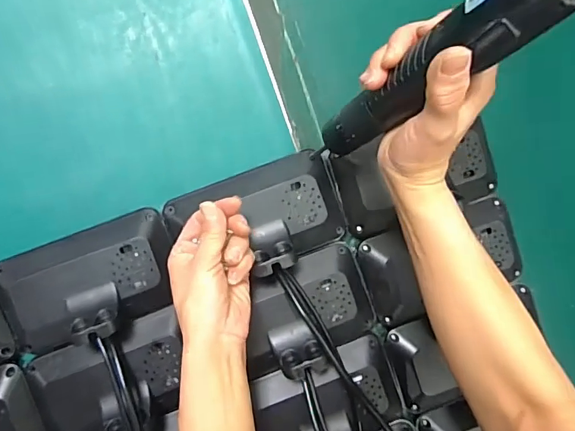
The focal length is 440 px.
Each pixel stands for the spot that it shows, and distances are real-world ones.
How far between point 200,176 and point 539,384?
309 mm

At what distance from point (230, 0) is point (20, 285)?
327 mm

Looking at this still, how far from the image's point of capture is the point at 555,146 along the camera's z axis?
1.729 feet

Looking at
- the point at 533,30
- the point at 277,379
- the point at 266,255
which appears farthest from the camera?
the point at 277,379

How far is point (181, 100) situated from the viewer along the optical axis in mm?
408

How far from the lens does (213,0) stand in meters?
0.416

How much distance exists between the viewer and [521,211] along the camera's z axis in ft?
1.844

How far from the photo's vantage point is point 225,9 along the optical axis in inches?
16.47

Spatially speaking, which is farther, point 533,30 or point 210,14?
point 210,14

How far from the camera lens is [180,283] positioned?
0.344 meters

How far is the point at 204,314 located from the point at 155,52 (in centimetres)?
25.1

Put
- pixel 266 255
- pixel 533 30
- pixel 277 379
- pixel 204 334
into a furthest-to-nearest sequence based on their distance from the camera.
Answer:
pixel 277 379
pixel 266 255
pixel 204 334
pixel 533 30

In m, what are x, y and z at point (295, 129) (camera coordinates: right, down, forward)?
(0.007, -0.084, 0.434)

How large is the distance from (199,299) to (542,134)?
1.449ft

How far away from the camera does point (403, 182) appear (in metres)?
0.312

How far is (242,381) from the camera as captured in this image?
343mm

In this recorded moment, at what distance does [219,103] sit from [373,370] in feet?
0.962

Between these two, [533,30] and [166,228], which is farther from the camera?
[166,228]

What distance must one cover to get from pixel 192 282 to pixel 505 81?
1.438 feet

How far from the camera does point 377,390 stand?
1.385ft

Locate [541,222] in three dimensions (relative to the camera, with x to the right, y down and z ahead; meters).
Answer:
(0.304, 0.008, 0.551)

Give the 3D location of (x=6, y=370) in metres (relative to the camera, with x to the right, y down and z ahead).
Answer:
(-0.257, 0.141, 0.387)

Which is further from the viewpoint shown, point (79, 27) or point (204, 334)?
point (79, 27)
